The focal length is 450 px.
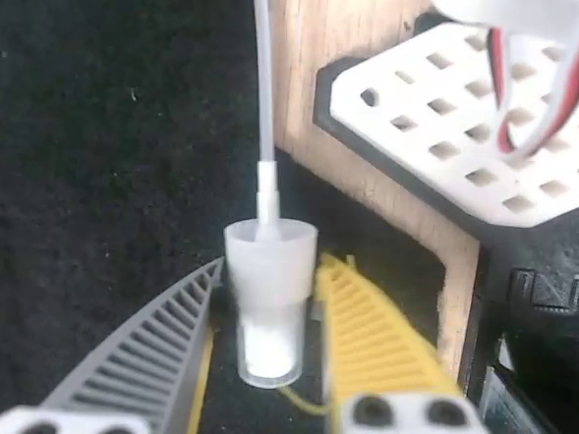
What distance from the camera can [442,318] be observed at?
138 millimetres

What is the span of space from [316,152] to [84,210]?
0.07 meters

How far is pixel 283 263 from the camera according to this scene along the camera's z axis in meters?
0.11

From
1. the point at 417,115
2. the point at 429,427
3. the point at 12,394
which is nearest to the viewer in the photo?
the point at 429,427

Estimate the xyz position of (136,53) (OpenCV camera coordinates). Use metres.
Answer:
(-0.045, -0.048, 0.129)

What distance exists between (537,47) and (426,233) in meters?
0.06

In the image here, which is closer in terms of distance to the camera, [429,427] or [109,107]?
[429,427]

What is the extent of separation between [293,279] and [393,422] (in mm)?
44

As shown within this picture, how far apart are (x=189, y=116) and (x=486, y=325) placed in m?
0.11

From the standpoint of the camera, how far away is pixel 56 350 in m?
0.14

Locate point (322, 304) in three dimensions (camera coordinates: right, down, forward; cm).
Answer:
(0.9, 2.3, 11.6)

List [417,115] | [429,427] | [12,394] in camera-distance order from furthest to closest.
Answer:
[12,394]
[417,115]
[429,427]

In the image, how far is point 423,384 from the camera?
0.286ft

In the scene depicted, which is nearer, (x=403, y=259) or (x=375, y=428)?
(x=375, y=428)

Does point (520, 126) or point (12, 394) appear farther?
point (12, 394)

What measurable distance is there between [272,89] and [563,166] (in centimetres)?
8.1

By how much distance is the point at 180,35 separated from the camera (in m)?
0.13

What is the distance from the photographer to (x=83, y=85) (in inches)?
5.15

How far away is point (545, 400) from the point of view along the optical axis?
4.92 inches

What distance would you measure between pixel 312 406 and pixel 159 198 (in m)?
0.08

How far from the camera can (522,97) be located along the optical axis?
0.12 m

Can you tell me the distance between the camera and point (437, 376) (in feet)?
0.29

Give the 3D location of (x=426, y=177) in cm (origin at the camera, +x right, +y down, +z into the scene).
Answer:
(3.7, -1.1, 12.4)
